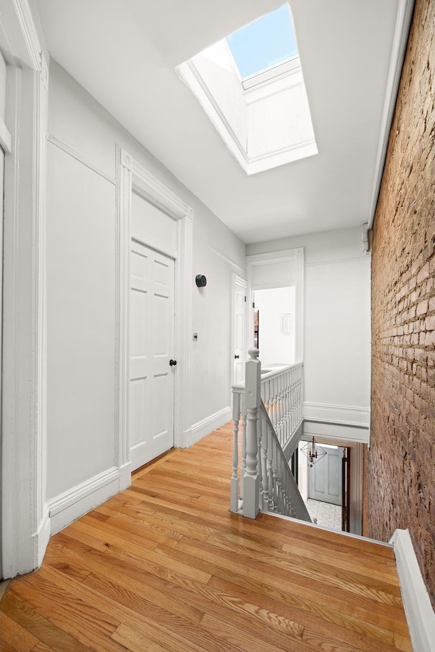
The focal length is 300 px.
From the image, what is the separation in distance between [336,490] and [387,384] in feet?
21.0

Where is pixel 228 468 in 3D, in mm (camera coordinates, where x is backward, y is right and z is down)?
(-2578, 96, 1221)

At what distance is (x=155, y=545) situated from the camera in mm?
1603

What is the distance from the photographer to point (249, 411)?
1.91 meters

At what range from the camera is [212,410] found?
3.68 meters

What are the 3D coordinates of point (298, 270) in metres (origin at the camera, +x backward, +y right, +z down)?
(-4.50, 1.21, -0.83)

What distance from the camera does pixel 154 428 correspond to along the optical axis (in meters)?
2.72

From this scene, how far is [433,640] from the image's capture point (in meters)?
0.93

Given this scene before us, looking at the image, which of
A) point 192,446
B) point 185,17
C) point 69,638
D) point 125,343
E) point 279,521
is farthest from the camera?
point 192,446

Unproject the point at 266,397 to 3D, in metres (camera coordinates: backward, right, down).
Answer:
(-2.44, 0.40, 0.58)

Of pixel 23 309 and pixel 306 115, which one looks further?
pixel 306 115

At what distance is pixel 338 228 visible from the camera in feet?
14.1

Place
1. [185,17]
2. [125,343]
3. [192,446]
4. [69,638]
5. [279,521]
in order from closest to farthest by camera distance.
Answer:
[69,638]
[185,17]
[279,521]
[125,343]
[192,446]

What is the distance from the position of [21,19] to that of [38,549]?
2328 mm

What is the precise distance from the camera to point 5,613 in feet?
3.93

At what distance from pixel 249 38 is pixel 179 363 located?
2.66 meters

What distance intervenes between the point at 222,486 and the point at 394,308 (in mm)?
1748

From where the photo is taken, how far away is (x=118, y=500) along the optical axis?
204cm

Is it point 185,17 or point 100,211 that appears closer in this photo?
point 185,17

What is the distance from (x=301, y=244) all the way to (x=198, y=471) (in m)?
3.46

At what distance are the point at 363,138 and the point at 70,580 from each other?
3.39 meters

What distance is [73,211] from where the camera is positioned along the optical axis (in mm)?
1830

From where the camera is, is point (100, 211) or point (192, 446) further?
point (192, 446)
